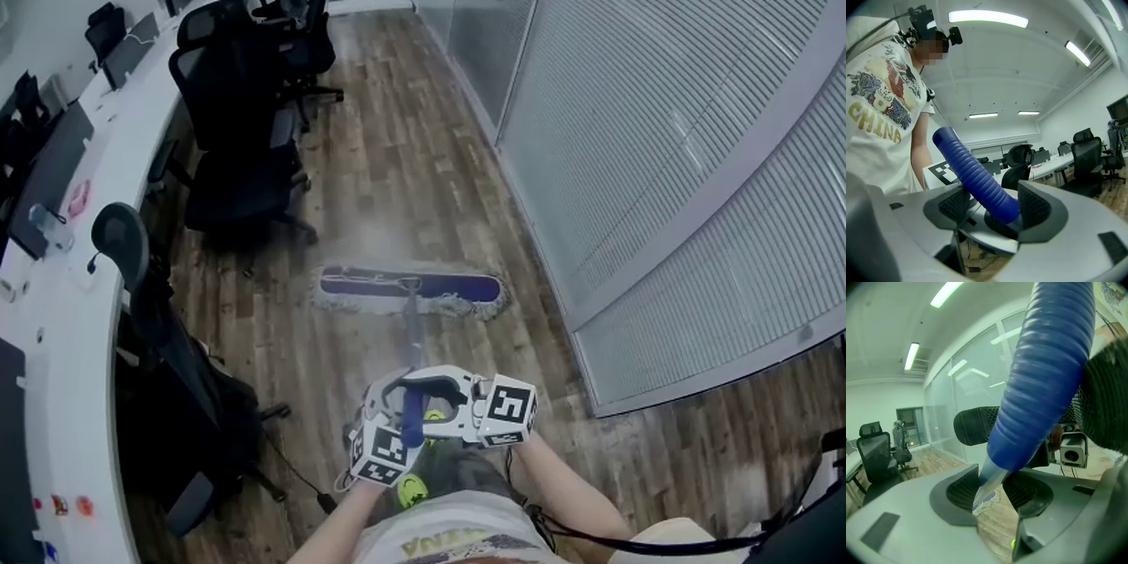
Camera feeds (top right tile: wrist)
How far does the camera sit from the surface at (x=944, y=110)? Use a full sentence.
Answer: Measured from the camera, the surface at (x=944, y=110) is 3.63 metres away.
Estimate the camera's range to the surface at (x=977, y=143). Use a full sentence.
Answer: The camera is separated from the surface at (x=977, y=143) by 4.73 metres.
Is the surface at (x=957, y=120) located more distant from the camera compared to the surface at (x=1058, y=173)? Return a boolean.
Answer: true
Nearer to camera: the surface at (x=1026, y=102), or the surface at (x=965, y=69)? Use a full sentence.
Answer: Comparing how far the surface at (x=1026, y=102) and the surface at (x=965, y=69) are from the camera, the nearer is the surface at (x=965, y=69).
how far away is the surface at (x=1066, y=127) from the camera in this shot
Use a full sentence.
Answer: The surface at (x=1066, y=127) is at a depth of 2.99 metres.
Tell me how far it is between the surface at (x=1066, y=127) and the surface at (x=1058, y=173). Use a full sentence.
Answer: distance from the surface at (x=1066, y=127) to the surface at (x=1058, y=173) is roughly 2.87 metres
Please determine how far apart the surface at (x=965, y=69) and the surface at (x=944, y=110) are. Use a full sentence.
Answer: The actual distance between the surface at (x=965, y=69) and the surface at (x=944, y=110) is close to 2.21 metres.
